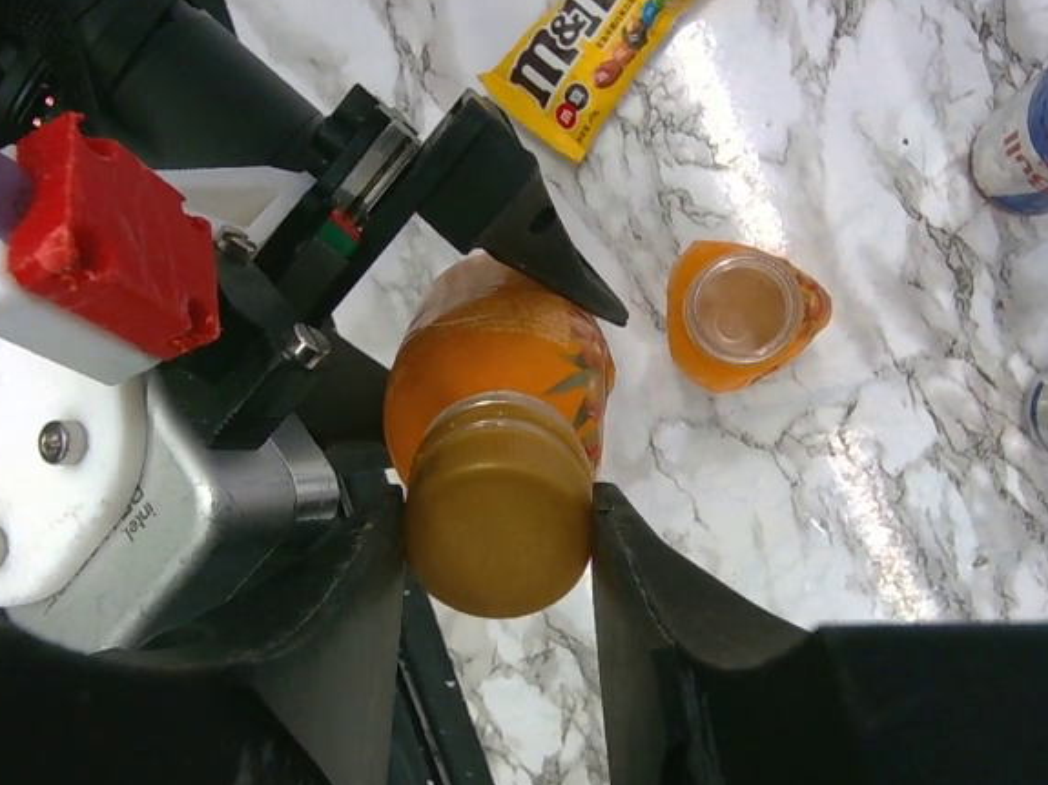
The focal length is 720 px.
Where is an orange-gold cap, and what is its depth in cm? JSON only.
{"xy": [500, 481], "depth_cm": 13.2}
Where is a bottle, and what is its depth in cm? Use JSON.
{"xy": [748, 310], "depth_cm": 24.7}
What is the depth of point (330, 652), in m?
0.079
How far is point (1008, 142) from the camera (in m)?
0.272
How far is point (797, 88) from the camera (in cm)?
33.4
